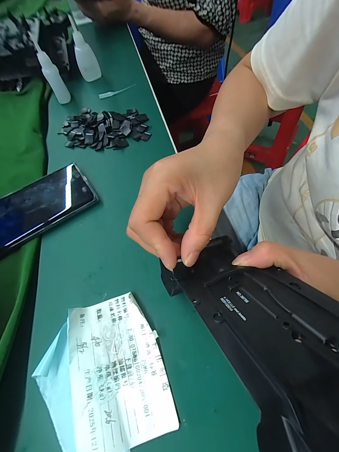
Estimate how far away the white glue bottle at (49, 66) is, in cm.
31.2
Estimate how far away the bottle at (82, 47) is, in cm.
34.6
